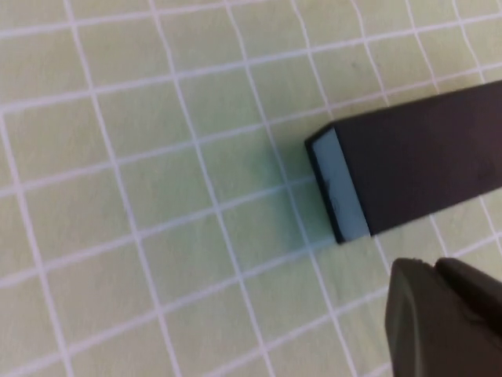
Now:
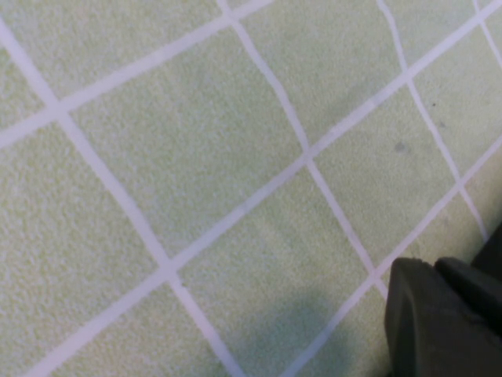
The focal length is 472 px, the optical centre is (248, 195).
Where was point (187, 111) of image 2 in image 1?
[274, 18]
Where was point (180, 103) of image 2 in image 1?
[272, 15]
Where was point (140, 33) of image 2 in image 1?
out of view
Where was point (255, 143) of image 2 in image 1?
[297, 37]
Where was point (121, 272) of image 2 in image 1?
[239, 58]
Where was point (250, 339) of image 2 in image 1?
[277, 100]
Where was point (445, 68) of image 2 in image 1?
[396, 43]
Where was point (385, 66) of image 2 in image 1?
[363, 31]
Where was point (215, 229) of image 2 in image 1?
[274, 58]
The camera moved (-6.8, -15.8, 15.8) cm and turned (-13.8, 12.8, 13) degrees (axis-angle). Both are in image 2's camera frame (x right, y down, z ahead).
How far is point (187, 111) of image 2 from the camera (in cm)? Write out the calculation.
Match in image 1: (274, 18)
Lens distortion: small
With the camera's turn undone = (274, 18) rotated by (13.8, -12.8, -13) degrees = (103, -122)
Parallax in y = -122 - 111 = -233 px
Pixels from centre = -122 - 195 = -317 px
Depth = (focal length * move down - pixels from centre * move ahead) / parallax = (472 * (-15.8) - (-317) * 15.8) / (-233) = (-7457.6 - (-5008.6)) / (-233) = -2449 / (-233) = 10.5 cm
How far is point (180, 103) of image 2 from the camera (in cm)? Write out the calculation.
Match in image 1: (272, 15)
Lens distortion: small
With the camera's turn undone = (272, 15) rotated by (13.8, -12.8, -13) degrees = (99, -126)
Parallax in y = -126 - 103 = -229 px
Pixels from centre = -126 - 195 = -321 px
Depth = (focal length * move down - pixels from centre * move ahead) / parallax = (472 * (-15.8) - (-321) * 15.8) / (-229) = (-7457.6 - (-5071.8)) / (-229) = -2385.8 / (-229) = 10.4 cm
